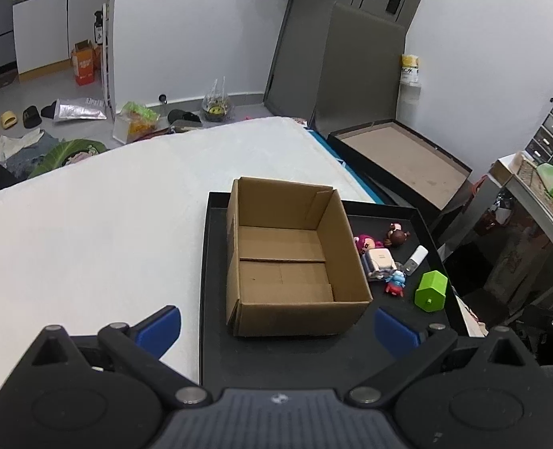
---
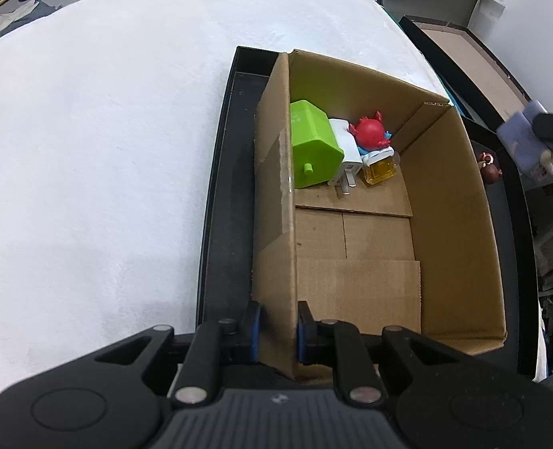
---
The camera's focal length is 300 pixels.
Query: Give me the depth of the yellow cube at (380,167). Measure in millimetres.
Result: 251
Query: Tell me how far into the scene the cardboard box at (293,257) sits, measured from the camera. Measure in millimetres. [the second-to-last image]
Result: 464
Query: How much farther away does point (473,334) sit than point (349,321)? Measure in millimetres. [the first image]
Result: 82
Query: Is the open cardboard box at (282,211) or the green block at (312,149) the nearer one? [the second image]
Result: open cardboard box
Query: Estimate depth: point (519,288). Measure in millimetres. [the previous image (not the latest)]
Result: 648
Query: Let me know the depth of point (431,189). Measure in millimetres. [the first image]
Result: 750
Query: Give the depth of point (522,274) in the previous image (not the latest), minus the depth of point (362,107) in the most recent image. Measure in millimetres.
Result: 405
